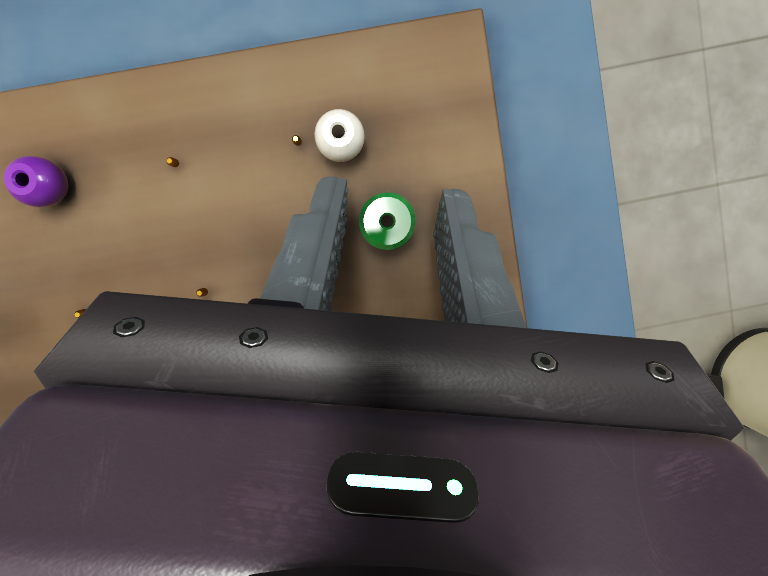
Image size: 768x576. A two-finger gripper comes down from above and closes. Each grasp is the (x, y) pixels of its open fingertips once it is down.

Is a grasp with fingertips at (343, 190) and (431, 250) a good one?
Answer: Yes

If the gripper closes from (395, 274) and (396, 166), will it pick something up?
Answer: Yes

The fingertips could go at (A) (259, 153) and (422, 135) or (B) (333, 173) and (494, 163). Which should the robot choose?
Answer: A

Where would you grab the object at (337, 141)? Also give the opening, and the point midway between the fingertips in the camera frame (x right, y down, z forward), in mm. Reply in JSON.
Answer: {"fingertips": [[292, 157], [389, 125]], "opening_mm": 42, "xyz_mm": [-18, -60, 174]}

